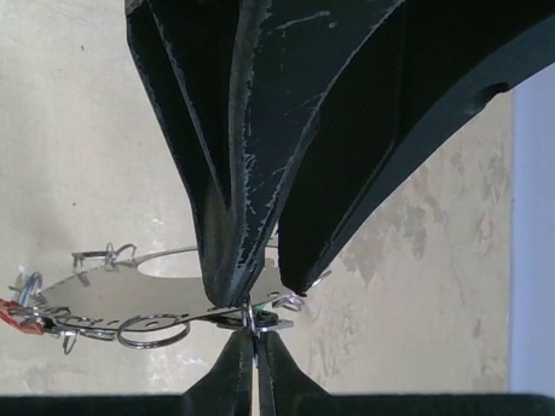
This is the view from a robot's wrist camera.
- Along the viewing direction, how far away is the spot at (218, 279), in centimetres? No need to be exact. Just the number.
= 13
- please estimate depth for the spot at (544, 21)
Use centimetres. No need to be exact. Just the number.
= 7
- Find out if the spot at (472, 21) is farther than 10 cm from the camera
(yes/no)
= No
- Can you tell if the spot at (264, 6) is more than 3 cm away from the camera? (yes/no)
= Yes
